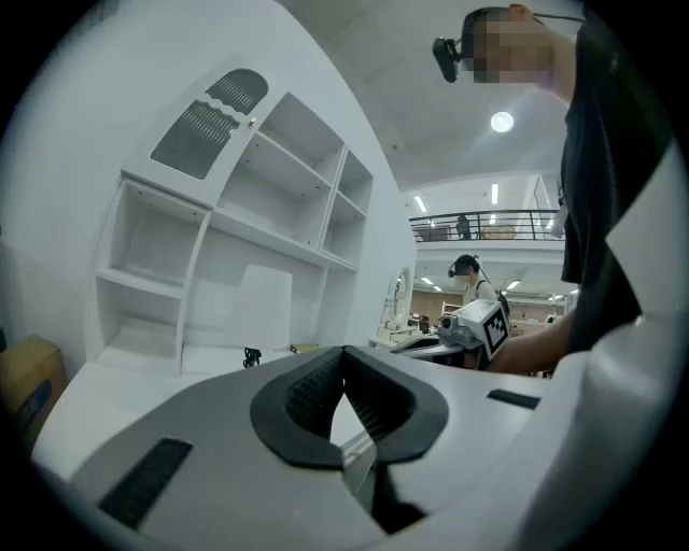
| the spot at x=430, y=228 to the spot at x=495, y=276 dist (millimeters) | 2327 |
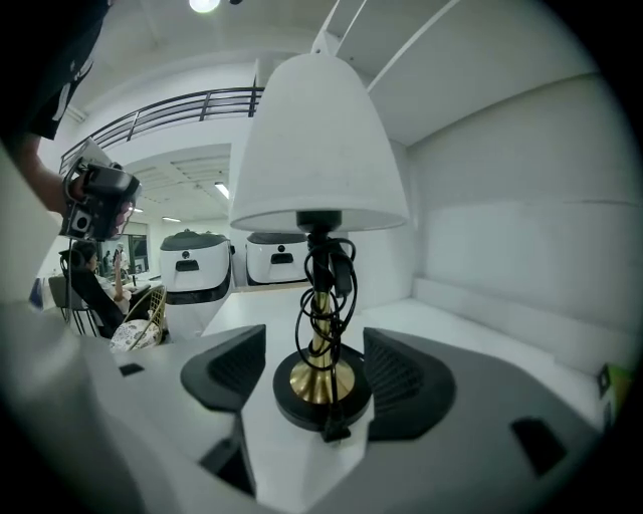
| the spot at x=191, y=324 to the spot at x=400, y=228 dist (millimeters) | 1364 |
